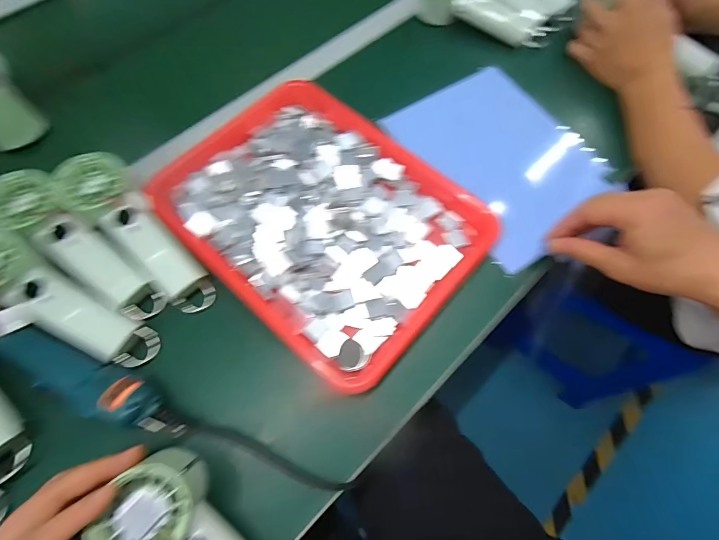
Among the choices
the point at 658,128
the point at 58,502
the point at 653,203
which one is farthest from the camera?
the point at 658,128

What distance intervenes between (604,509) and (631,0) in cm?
69.4

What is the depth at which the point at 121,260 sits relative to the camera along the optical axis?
13.80 inches

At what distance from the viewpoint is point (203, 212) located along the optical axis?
38.0 centimetres

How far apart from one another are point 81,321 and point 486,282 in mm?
400

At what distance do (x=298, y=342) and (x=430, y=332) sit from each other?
0.424ft

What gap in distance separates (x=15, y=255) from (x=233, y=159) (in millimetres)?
228

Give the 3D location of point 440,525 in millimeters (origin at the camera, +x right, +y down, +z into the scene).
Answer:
(112, 352, 477)

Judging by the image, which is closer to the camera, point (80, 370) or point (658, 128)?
point (80, 370)

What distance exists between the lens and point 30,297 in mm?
322

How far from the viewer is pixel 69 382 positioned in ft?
0.980

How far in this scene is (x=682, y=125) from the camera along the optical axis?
1.246ft

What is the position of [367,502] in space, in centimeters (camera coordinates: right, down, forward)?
(1.1, 32.2, 47.9)

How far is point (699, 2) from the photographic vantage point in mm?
467

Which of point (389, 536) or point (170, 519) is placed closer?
point (170, 519)

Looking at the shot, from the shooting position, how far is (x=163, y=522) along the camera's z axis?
9.57 inches

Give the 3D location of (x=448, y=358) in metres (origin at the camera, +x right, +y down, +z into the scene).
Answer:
(0.089, 0.088, 0.343)

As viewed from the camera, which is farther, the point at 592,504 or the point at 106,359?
the point at 592,504

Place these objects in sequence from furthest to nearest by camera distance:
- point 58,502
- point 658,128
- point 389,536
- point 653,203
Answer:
point 389,536 → point 658,128 → point 653,203 → point 58,502

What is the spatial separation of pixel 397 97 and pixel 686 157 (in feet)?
1.286

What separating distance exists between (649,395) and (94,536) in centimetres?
72.0

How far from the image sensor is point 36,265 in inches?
13.20

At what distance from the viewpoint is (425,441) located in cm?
52.4
